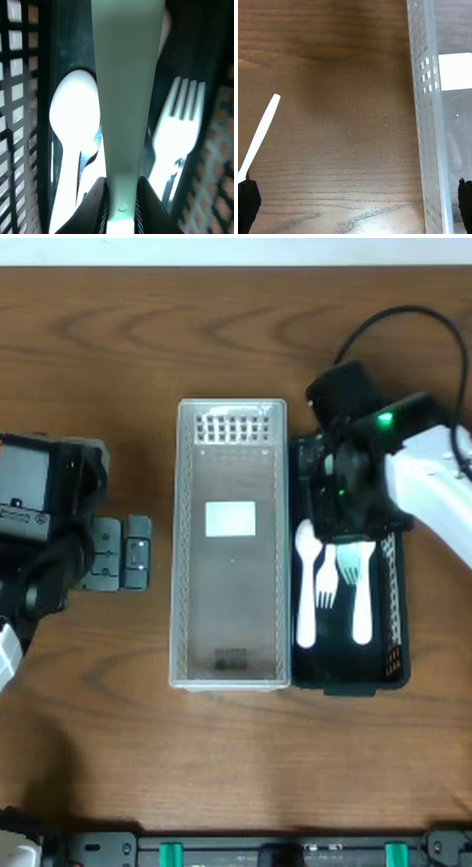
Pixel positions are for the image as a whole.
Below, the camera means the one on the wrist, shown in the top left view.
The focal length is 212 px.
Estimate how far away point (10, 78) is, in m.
0.099
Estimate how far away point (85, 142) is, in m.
0.141
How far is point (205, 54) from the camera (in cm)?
12.3
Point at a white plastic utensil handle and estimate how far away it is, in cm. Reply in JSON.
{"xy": [127, 97], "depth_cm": 7.1}
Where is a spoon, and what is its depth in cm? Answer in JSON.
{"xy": [73, 123], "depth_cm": 13.4}
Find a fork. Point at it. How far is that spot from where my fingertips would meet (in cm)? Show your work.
Where the fingertips would meet: pixel (119, 193), depth: about 9.5 cm
Fork: pixel (177, 131), depth: about 13.6 cm
Forward = object depth - fingertip depth = 13.6 - 9.5 = 4.1 cm
Right of the fingertips: about 3.7 cm
Down from the fingertips: about -2.5 cm
Total distance = sqrt(forward^2 + right^2 + down^2) = sqrt(4.1^2 + 3.7^2 + (-2.5)^2) = 6.1 cm
